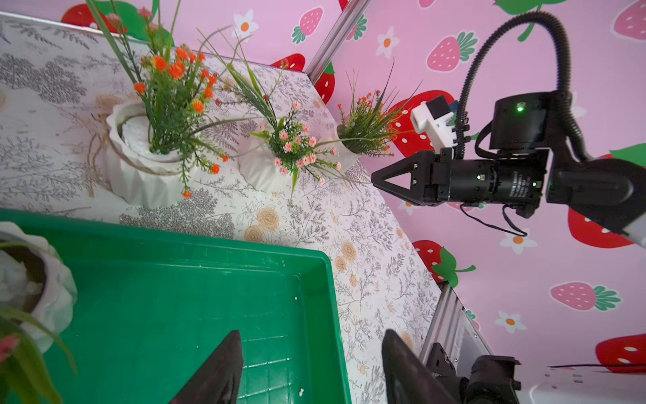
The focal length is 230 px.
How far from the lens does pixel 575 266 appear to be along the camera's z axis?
1.541 ft

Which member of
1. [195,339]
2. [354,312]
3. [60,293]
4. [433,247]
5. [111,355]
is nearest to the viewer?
[60,293]

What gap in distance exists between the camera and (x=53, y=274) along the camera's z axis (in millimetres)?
151

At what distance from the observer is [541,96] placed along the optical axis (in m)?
0.252

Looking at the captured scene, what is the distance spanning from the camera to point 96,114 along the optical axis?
28.2 centimetres

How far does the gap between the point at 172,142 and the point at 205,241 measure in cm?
10.0

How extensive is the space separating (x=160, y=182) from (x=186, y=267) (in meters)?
0.096

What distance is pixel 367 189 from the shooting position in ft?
1.934

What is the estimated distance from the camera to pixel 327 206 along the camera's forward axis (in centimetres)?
46.7

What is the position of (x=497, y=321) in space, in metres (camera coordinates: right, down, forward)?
(0.477, 0.273, 0.587)

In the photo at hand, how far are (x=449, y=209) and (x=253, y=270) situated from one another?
1.716ft

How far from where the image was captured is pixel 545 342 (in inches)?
21.07

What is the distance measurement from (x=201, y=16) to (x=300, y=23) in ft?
0.799

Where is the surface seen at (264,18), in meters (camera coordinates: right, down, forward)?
(-0.110, -0.392, 0.494)

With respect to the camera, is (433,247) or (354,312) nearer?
(354,312)

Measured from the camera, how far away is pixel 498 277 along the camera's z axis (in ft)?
1.842

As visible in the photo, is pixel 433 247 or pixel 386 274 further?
pixel 433 247

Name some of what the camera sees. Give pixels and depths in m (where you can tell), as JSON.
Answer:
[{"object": "storage box", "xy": [196, 297], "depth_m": 0.260}, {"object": "boxed pot", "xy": [45, 280]}]
